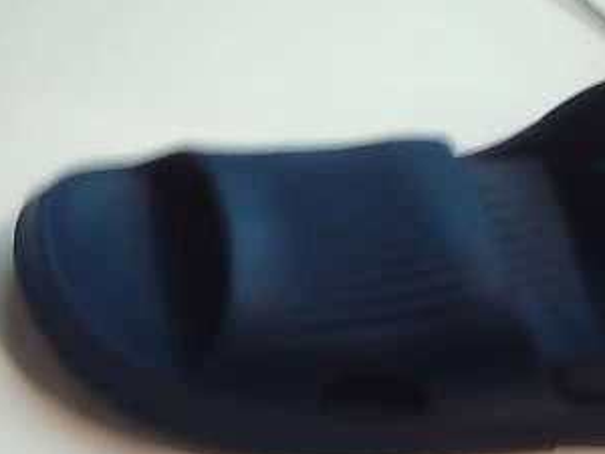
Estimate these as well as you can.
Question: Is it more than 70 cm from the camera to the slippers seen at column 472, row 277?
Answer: no

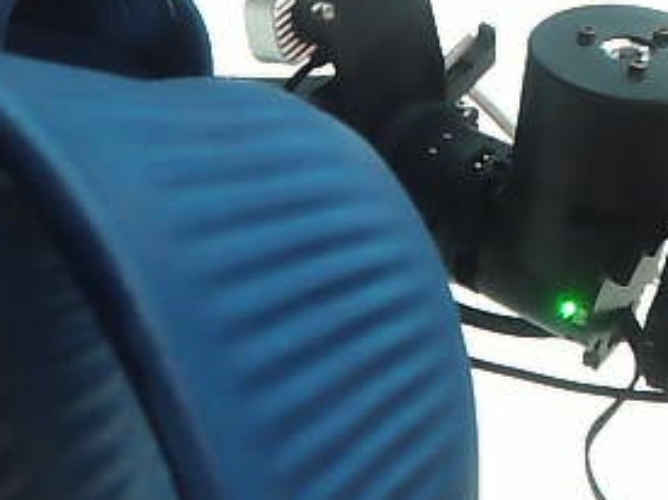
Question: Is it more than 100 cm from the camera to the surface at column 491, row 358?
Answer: no

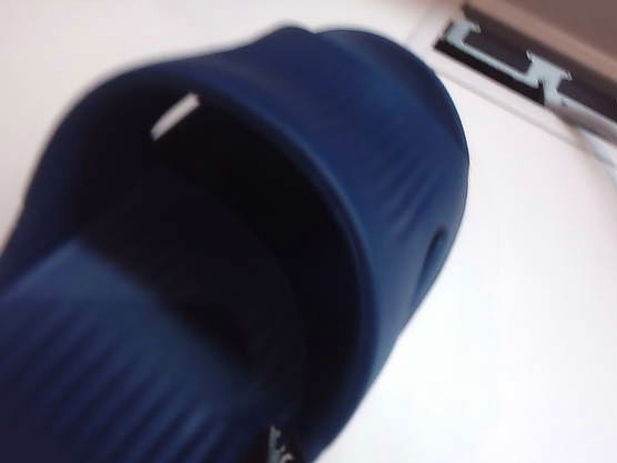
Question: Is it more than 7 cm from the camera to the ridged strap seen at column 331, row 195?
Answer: yes

